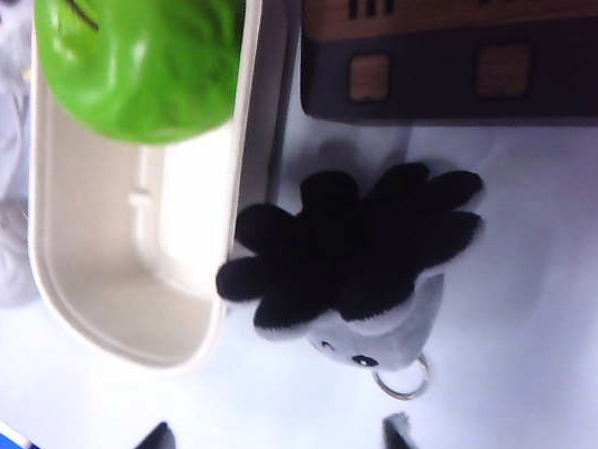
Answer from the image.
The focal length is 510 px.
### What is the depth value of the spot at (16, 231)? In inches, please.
10.8 inches

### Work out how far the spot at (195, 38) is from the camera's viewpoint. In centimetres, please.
16.8 centimetres

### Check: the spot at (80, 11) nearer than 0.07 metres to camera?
nope

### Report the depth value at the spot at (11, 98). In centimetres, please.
32.3 centimetres

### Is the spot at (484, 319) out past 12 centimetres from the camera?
yep

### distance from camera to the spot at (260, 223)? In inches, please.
7.3 inches

